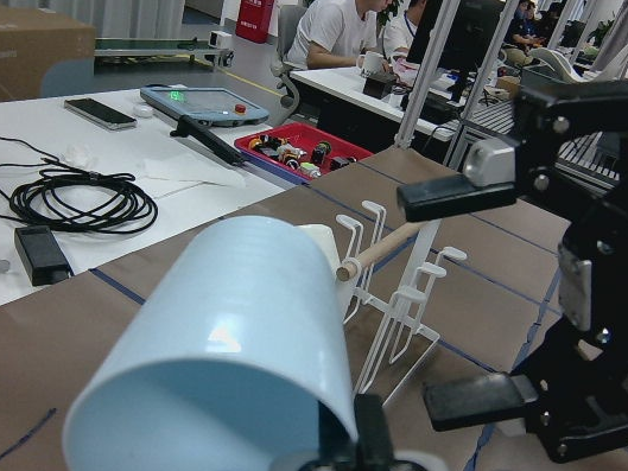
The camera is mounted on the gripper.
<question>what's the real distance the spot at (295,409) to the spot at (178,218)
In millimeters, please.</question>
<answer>~834 millimeters.</answer>
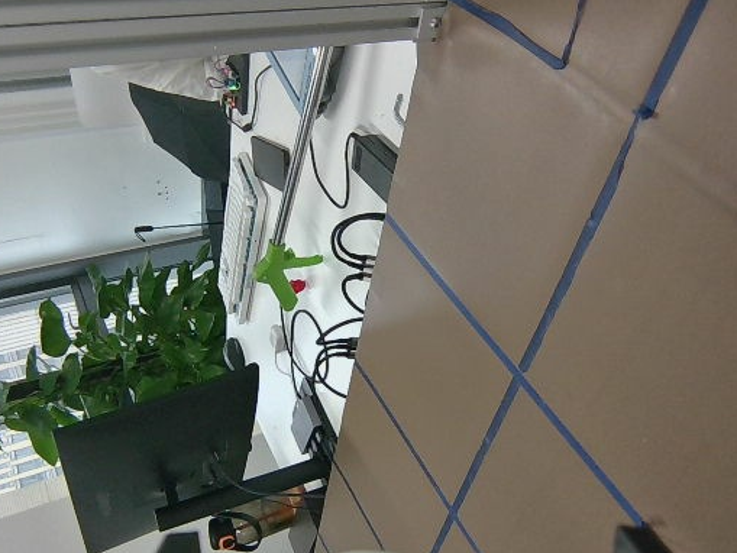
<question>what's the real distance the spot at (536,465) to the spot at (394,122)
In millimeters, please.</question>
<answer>~425 millimeters.</answer>
